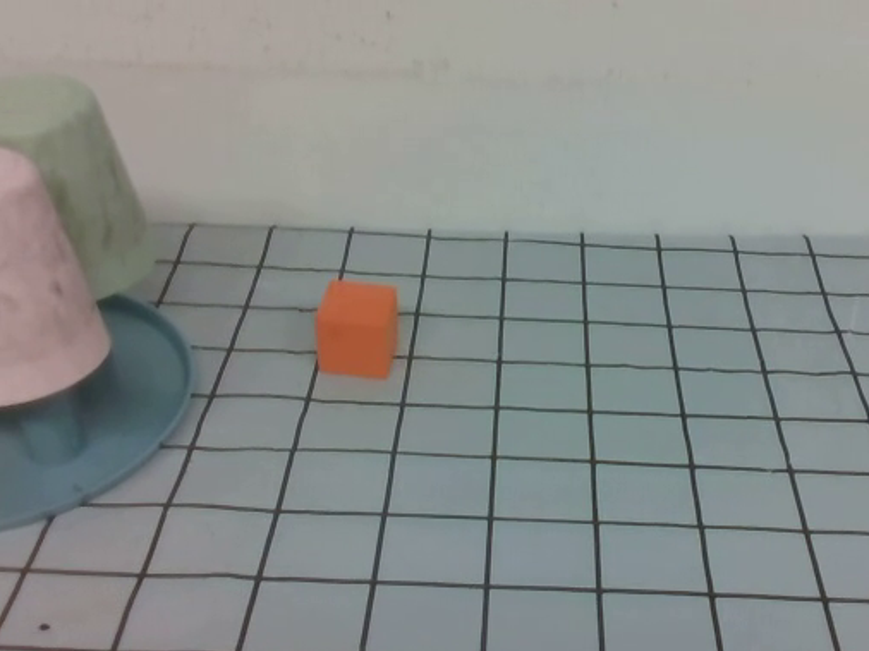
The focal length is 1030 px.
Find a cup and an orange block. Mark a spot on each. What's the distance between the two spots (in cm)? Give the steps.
Cup: pixel (40, 311), depth ≈ 41.1 cm
Orange block: pixel (356, 325), depth ≈ 53.8 cm
Offset in the image plane ≈ 10.3 cm
Depth offset = 53.8 - 41.1 = 12.7 cm
Distance = sqrt(offset in the image plane^2 + depth offset^2) = sqrt(10.3^2 + 12.7^2) = 16.4 cm
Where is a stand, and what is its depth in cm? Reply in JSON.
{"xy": [85, 421], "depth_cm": 50.8}
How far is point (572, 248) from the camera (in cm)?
66.6
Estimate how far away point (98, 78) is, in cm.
59.8
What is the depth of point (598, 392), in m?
0.562
